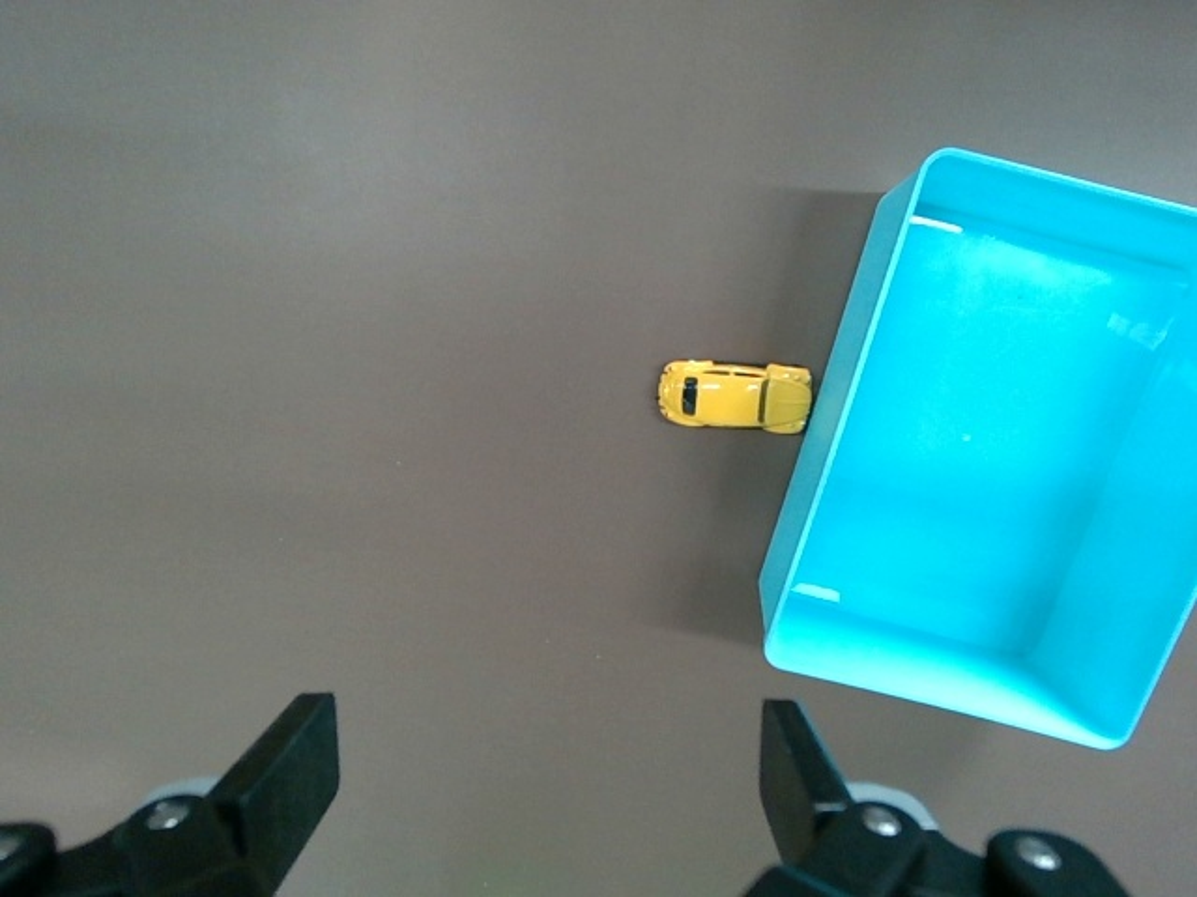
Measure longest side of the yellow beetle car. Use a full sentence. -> The longest side of the yellow beetle car is approximately 10.6 centimetres.
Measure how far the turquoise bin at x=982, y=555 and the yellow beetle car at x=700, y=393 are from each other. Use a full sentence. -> The distance of the turquoise bin at x=982, y=555 from the yellow beetle car at x=700, y=393 is about 25.2 centimetres.
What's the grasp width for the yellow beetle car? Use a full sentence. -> The breadth of the yellow beetle car is about 4.3 centimetres.
